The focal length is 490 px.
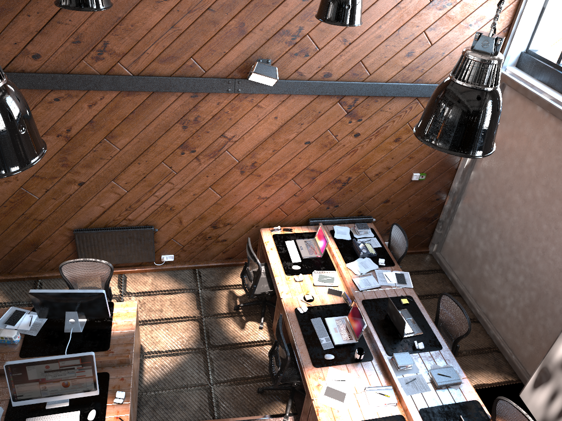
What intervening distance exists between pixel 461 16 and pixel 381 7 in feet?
3.46

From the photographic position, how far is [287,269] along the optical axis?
6.26 meters

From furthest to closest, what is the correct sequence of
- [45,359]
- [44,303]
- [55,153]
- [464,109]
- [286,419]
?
[55,153], [286,419], [44,303], [45,359], [464,109]

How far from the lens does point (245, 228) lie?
22.9 feet

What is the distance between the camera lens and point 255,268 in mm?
6034

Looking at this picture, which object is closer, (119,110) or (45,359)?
(45,359)

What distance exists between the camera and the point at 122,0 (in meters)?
4.91

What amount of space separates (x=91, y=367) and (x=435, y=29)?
525 centimetres

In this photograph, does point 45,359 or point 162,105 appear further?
point 162,105

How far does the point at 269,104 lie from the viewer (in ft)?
19.5

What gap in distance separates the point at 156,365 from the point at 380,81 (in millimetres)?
4399

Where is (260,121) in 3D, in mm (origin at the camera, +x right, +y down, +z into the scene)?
(-256, -1108, 6046)

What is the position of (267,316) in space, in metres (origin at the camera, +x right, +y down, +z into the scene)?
(-0.19, 1.43, 6.57)

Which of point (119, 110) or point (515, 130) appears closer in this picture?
point (119, 110)

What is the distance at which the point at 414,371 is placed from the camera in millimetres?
5178

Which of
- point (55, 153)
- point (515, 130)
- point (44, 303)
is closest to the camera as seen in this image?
point (44, 303)

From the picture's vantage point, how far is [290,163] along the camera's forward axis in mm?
6503

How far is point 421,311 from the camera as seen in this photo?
19.4 ft

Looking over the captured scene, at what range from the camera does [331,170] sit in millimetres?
6730

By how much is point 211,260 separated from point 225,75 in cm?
282

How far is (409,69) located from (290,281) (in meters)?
3.04

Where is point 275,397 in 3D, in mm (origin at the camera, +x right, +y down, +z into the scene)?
(-66, 2146, 5574)

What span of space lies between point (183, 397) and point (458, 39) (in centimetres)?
536
